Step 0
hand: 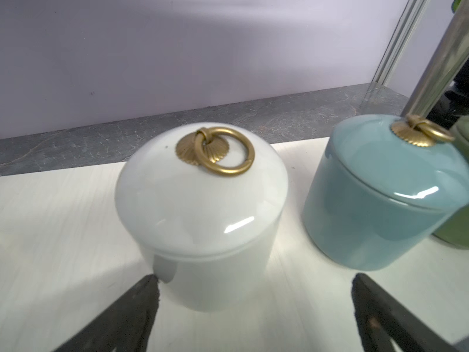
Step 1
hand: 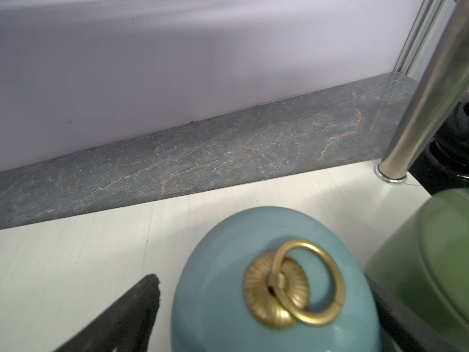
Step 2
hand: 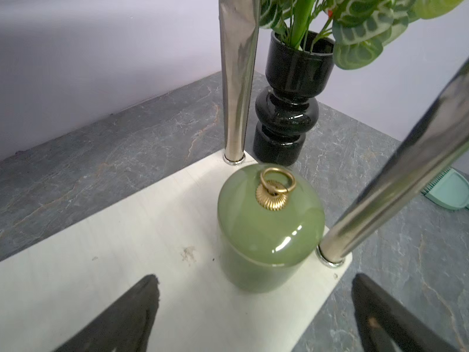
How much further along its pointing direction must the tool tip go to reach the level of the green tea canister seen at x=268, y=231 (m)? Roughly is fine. 0.03
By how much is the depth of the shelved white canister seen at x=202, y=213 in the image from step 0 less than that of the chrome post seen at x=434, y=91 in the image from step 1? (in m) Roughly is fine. 0.08
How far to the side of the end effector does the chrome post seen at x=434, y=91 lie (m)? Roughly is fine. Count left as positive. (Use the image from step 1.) -0.14
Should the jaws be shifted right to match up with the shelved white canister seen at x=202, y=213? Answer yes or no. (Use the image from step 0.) no
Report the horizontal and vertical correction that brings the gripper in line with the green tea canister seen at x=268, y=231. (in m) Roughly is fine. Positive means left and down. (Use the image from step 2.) [-0.01, -0.01]
